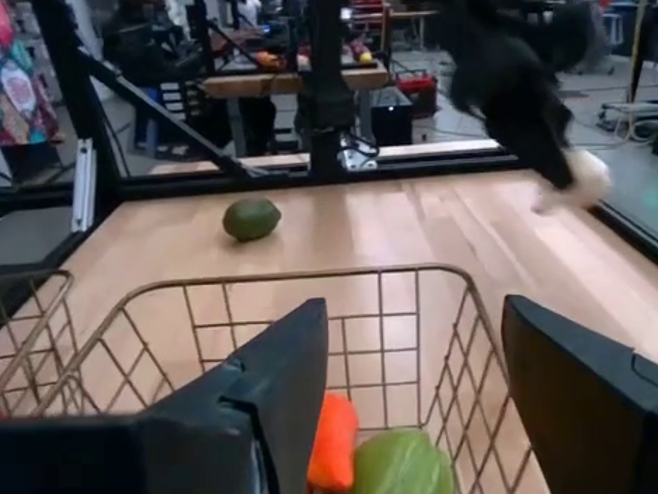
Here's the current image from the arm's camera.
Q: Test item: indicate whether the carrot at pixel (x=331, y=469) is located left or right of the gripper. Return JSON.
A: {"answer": "left"}
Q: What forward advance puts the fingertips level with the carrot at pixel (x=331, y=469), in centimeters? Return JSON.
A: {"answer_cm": 8.3}
